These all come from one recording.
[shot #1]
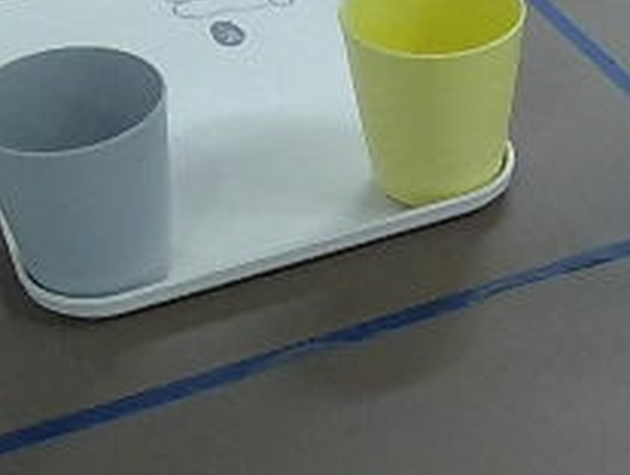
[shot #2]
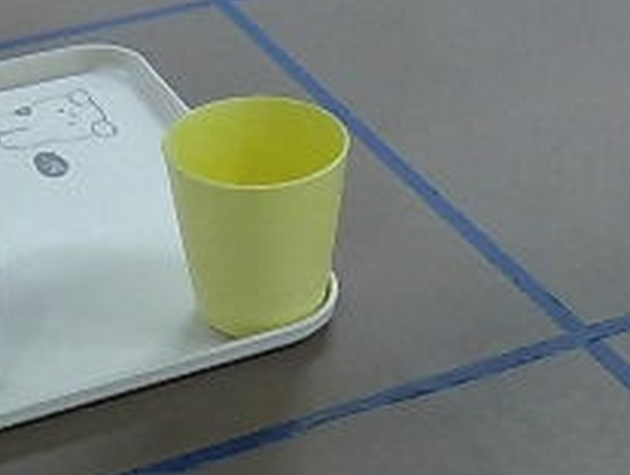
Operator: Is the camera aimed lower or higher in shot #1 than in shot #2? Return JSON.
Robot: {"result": "lower"}
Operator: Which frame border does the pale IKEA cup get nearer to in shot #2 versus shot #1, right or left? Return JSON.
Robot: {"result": "left"}
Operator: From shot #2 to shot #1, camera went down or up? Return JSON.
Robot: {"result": "down"}
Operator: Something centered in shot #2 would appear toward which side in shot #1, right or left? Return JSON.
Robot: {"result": "right"}
